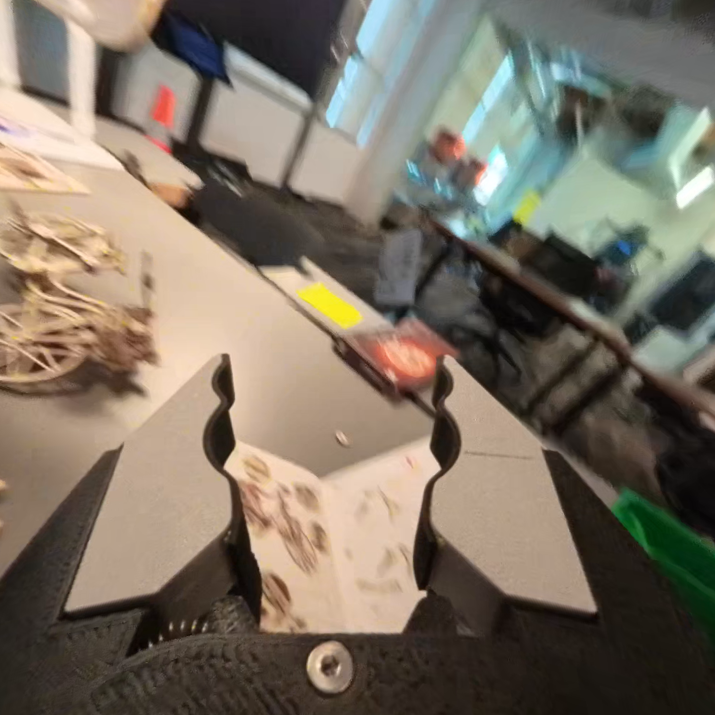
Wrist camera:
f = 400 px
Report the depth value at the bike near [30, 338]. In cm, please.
I'd estimate 23.7 cm.
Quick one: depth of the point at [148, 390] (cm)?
It's 27.1 cm away.
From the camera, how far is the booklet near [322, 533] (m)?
The camera is 0.237 m from the booklet near [322, 533].
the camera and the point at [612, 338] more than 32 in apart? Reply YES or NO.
YES
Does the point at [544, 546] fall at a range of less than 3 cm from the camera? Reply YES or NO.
NO
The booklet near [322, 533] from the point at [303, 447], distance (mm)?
approx 79 mm
